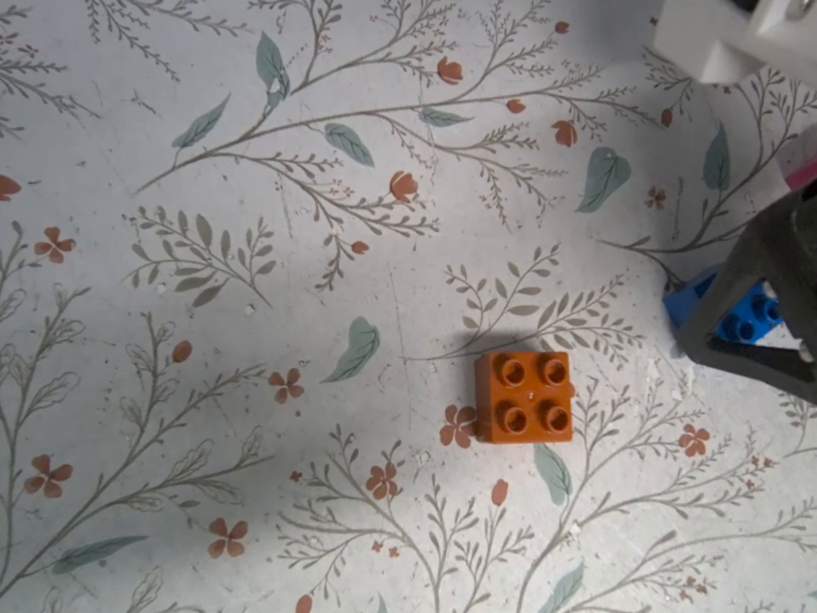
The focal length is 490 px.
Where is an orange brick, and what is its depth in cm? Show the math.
Position in the image: (523, 398)
Edge pixels: (525, 352), (525, 443)
Span in the image = 443 - 352 = 91 px
Physical span ≈ 3.1 cm
Depth = focal length · physical span / span in the image = 490 · 3.1 / 91 = 16.7 cm
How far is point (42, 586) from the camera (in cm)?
16.1
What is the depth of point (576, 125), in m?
0.22
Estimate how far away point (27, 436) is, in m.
0.17
